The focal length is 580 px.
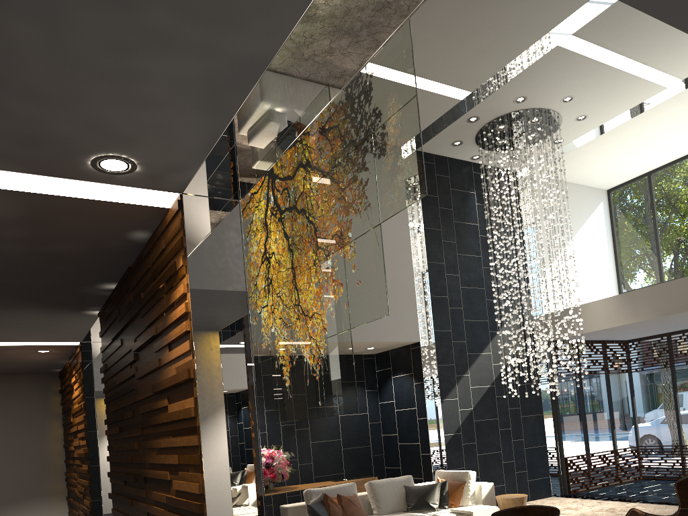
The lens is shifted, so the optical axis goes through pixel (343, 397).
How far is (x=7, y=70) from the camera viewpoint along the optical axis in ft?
6.07

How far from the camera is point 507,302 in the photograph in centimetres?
861

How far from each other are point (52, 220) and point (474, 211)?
815 centimetres

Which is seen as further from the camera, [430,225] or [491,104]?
[430,225]

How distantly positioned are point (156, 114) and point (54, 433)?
7.86 m

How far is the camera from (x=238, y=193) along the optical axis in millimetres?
2936

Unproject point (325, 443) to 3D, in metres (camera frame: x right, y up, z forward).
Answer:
(-0.30, -0.77, 9.55)

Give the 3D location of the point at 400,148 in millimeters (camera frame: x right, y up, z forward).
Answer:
(323, 1435, 3338)

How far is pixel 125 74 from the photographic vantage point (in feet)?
6.30

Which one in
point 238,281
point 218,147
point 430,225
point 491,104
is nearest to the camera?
point 218,147

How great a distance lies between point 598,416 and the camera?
11.1 metres

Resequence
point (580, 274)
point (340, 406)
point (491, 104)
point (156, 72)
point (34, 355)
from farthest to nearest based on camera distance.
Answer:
1. point (580, 274)
2. point (491, 104)
3. point (34, 355)
4. point (340, 406)
5. point (156, 72)

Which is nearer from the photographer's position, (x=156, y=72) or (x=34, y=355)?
(x=156, y=72)

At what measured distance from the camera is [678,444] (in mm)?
10949

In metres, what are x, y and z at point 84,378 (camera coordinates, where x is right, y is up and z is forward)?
(-2.95, 0.21, 6.59)

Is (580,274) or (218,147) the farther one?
(580,274)

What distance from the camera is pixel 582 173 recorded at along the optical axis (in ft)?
35.9

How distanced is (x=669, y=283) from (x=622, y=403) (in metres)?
3.51

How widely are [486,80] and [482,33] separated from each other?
39.1 inches

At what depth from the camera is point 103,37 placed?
1739 mm

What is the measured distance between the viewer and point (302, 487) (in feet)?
27.8

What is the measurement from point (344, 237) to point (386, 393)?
20.2 ft

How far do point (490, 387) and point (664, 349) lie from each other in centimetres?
389
